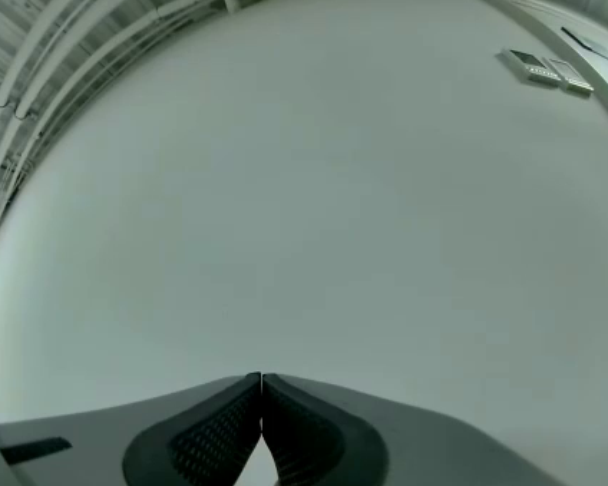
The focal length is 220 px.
Input: Tell me how much more distant the point at <222, 146> is than the point at <319, 356>. I need it in cm. A rough figure will do.
Output: Around 12 centimeters, I think.
Input: Which has the larger distance to the camera, the point at <439, 405> or the point at <402, 125>?
Output: The point at <402, 125>, it's more distant.
Input: how far the point at <344, 202> from the point at <402, 125>
I need it in cm. A rough figure will do.
Output: I'd say 13 centimeters.
